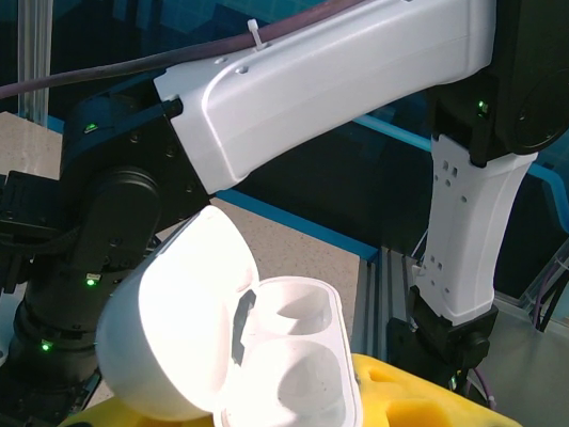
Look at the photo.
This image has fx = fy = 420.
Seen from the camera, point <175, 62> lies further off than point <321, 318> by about 141 millimetres.
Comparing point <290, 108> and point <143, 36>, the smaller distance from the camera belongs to point <290, 108>.
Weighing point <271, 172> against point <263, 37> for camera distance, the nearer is point <263, 37>.
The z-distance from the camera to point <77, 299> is 228 millimetres.
